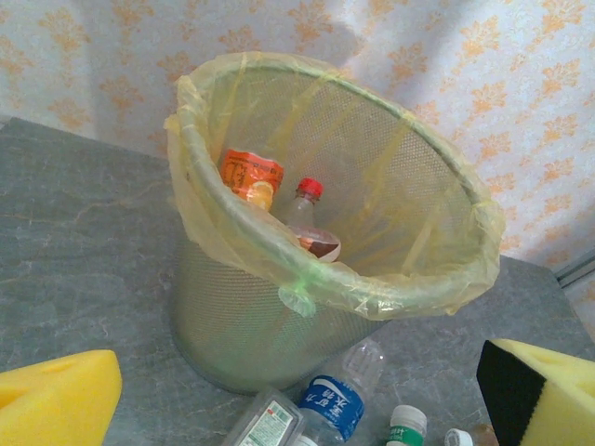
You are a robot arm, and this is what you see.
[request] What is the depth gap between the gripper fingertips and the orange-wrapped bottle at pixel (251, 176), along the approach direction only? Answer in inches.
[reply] About 10.8in along the axis.
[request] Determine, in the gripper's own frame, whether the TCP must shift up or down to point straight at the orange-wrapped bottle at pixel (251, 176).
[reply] To aim directly at the orange-wrapped bottle at pixel (251, 176), the end effector must shift, in its own frame, down.
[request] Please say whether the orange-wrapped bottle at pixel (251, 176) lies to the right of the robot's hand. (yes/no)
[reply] No
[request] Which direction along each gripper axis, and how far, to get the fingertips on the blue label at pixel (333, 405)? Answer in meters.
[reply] Using the gripper's own axes, the move from the fingertips to the blue label at pixel (333, 405) is 0.038m right, 0.267m down and 0.192m forward.
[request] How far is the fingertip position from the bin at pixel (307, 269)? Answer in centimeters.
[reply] The fingertips are 10.8cm from the bin at pixel (307, 269).
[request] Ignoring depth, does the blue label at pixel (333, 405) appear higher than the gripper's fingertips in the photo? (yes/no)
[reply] No.
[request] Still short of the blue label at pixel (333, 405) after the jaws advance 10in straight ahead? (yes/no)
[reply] No
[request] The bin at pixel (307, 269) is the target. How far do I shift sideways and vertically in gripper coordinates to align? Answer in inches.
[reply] To line the gripper up with the bin at pixel (307, 269) in its own frame, it should move 0.2in right and 1.5in down.
